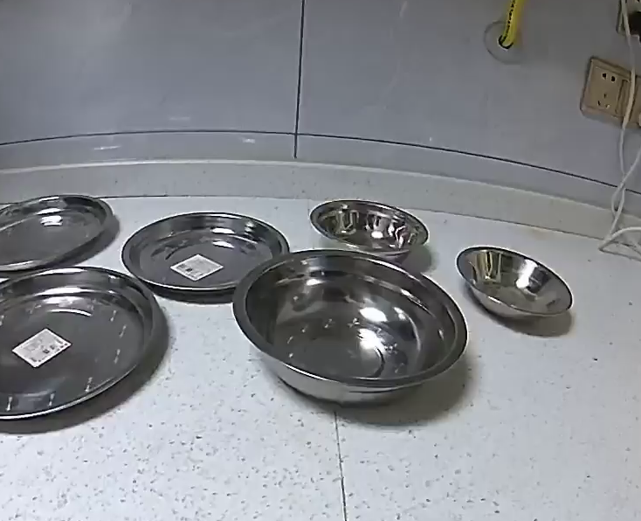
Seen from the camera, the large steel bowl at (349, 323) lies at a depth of 46.8cm.
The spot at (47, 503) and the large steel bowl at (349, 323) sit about 28.8cm from each other.
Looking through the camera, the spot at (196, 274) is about 52.6cm away.
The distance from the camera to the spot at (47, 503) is 27.6cm.
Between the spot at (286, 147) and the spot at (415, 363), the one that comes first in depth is the spot at (415, 363).
